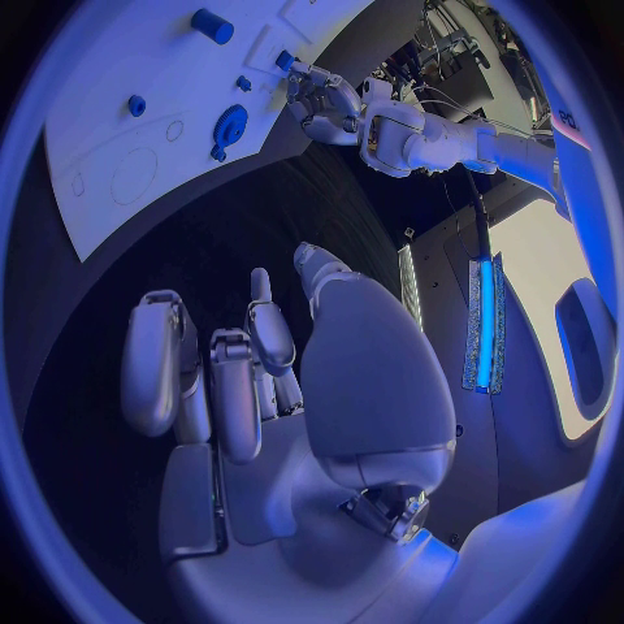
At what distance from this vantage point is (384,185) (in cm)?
222.2

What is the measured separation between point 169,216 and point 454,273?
2.49m

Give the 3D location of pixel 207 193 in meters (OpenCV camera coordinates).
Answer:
(-0.195, -0.184, 0.278)

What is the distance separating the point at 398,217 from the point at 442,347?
1.87 meters

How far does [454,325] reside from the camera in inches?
54.16

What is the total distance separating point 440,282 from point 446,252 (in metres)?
0.46

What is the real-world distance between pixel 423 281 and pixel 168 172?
100.75 inches

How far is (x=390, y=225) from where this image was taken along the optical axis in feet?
8.46

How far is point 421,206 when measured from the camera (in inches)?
87.12

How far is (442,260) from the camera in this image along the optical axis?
1891mm

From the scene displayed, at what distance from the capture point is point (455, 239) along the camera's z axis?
6.044 feet

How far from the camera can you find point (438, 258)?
6.447ft

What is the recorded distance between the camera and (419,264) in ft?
7.34

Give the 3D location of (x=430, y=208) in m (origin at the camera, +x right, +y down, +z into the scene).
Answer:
(1.981, -1.301, 2.179)

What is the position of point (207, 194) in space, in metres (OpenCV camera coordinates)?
(-0.195, -0.182, 0.279)

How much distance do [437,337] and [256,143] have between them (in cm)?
193.2

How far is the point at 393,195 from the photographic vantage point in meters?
2.27
